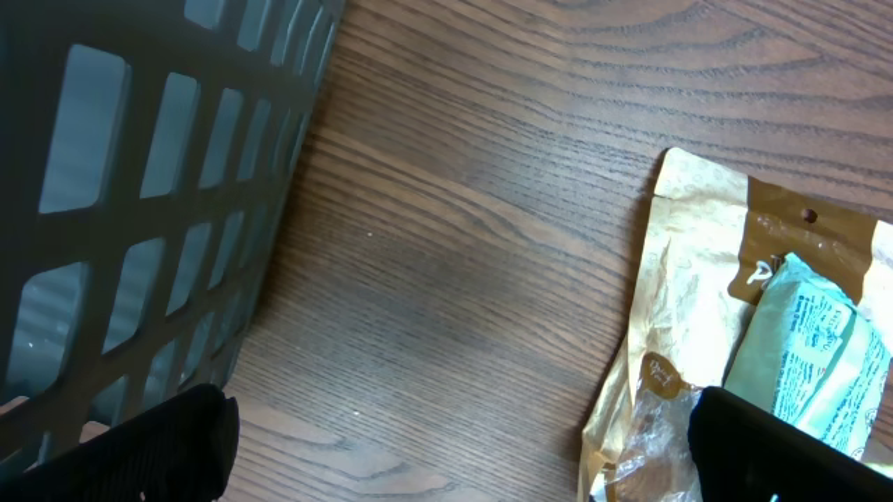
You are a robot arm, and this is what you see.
Operator: In this picture, the teal packet located at (811, 364) is left of the gripper or right?
Robot: right
Operator: How far in front of the end effector tip, along its axis, is the teal packet located at (811, 364), in cm? Number only.
Robot: 8.0
